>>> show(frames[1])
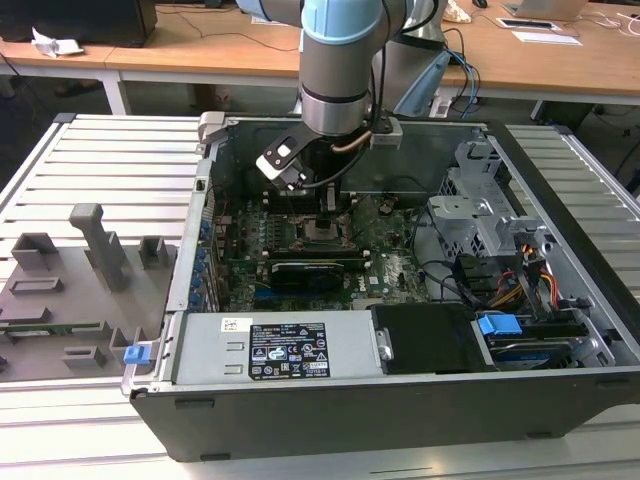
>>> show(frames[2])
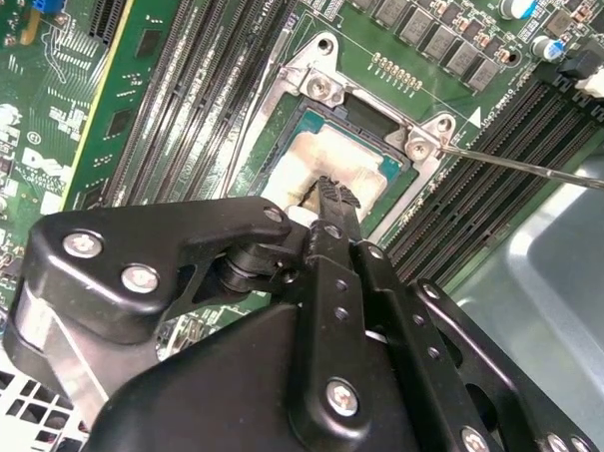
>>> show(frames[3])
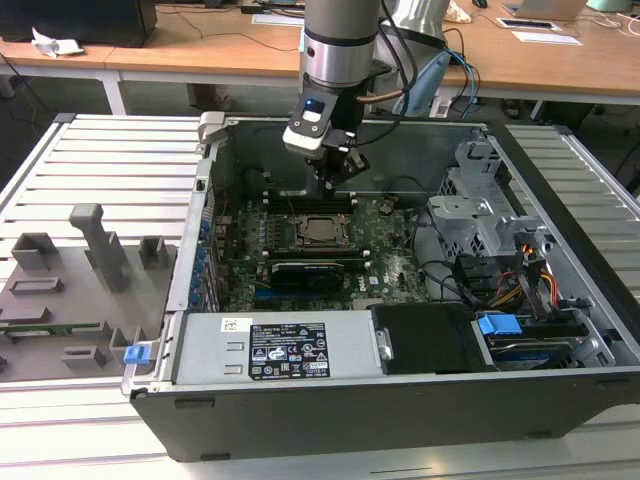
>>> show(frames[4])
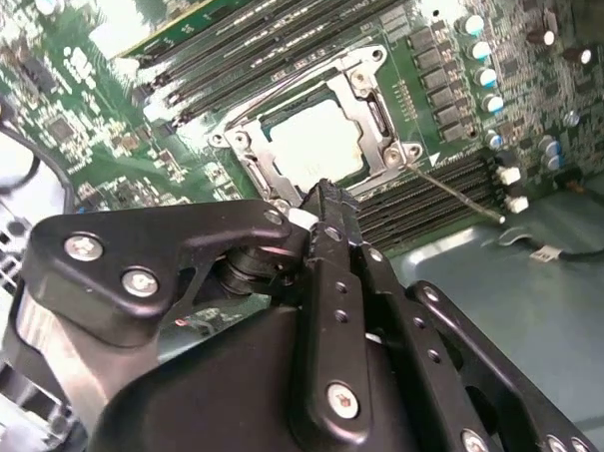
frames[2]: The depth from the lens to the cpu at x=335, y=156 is 15.4 centimetres.
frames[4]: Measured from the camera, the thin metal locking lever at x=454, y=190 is 23.1 centimetres away.
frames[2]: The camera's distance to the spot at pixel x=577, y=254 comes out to 15.7 centimetres.
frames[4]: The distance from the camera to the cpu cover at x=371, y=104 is 20.3 centimetres.
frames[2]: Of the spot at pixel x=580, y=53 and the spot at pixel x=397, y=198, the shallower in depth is the spot at pixel x=580, y=53.
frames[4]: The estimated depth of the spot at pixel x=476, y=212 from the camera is 23.8 centimetres.
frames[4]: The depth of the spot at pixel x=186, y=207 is 9.6 centimetres.
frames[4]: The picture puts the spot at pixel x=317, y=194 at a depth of 15.5 centimetres.
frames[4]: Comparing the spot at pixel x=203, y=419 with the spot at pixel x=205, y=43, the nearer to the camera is the spot at pixel x=203, y=419.
